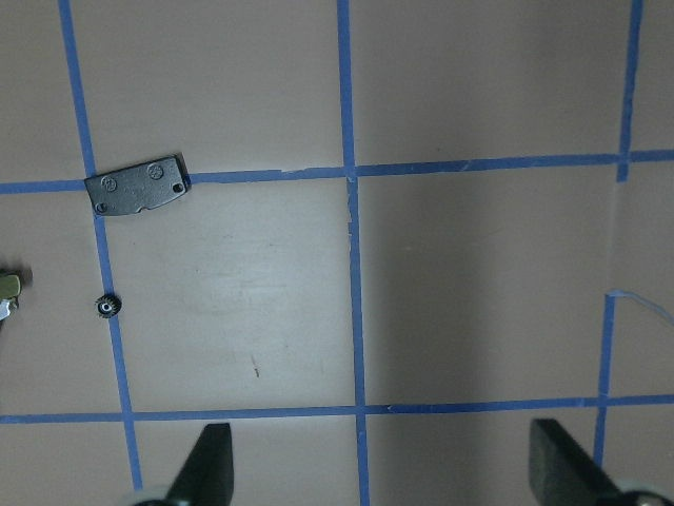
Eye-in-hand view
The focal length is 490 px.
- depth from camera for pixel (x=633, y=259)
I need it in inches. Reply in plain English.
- In this image, the depth of pixel (x=633, y=259) is roughly 17.9in.
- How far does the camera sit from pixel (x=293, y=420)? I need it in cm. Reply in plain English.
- In this image, the depth of pixel (x=293, y=420) is roughly 50.1cm.
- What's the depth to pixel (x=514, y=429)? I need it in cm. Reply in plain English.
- Looking through the camera, pixel (x=514, y=429) is about 49.6cm away.
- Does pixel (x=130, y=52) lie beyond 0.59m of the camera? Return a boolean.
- False
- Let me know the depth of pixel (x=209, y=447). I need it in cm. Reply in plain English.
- Along the camera's viewing axis, pixel (x=209, y=447) is 12.8cm out.
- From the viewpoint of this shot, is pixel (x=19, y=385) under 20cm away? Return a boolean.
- False
